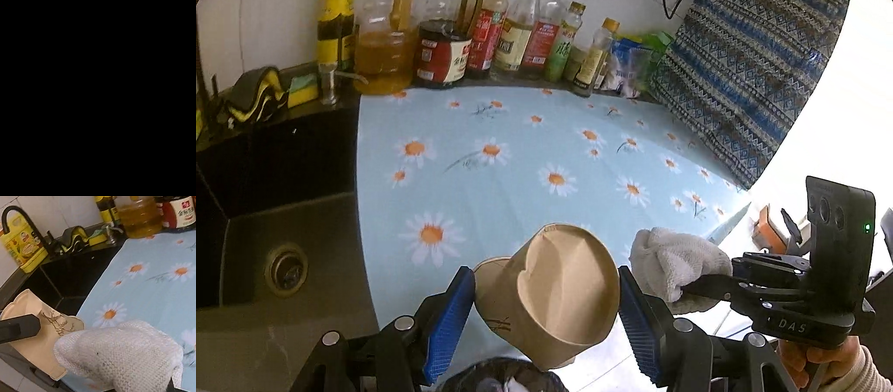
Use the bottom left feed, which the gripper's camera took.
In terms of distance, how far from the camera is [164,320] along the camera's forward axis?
0.277 meters

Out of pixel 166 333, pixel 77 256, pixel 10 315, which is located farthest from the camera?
pixel 77 256

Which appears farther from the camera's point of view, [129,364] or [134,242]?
[134,242]

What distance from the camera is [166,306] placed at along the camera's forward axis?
0.296 m

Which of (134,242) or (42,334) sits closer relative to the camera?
(42,334)

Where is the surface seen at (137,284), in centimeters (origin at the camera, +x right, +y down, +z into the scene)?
(7.6, -1.8, 37.4)

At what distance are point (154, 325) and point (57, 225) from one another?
26.68 inches

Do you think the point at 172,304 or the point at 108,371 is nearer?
the point at 108,371

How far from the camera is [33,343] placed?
0.580ft

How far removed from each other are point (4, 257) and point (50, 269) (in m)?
0.213

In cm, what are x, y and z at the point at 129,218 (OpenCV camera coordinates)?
(7.6, -21.5, 51.5)

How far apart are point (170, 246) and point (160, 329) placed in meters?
0.251

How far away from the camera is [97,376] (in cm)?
9.8

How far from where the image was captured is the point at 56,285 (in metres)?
0.833

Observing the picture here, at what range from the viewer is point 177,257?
390 mm

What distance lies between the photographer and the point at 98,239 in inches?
24.96

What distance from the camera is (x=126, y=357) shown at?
9.3 cm

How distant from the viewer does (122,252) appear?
51.2 cm

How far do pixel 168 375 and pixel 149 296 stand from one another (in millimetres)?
253

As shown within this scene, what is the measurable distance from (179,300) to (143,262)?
16.1 centimetres

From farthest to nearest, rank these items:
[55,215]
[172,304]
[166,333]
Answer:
[55,215] > [172,304] > [166,333]

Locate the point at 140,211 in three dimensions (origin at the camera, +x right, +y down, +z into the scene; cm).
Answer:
(10.3, -23.0, 49.3)

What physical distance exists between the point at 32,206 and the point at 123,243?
492mm
